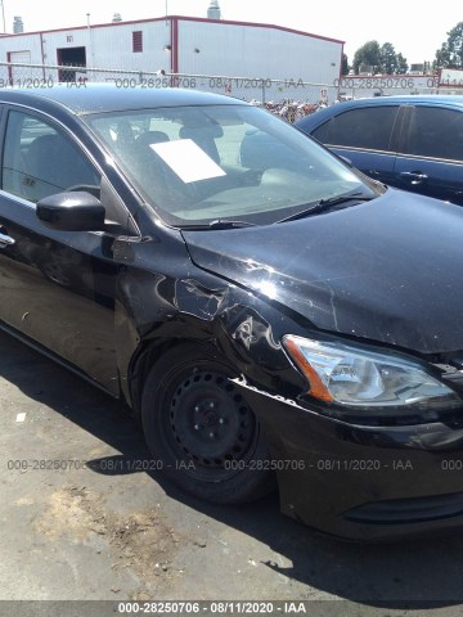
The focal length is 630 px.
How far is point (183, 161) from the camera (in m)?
3.189
